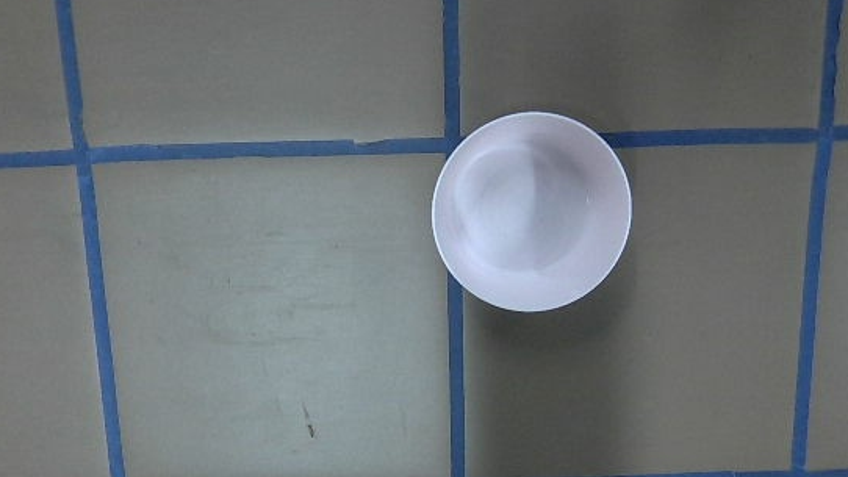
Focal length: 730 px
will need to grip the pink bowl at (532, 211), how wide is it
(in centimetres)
~11.9 centimetres
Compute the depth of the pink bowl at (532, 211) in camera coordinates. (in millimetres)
~472 millimetres
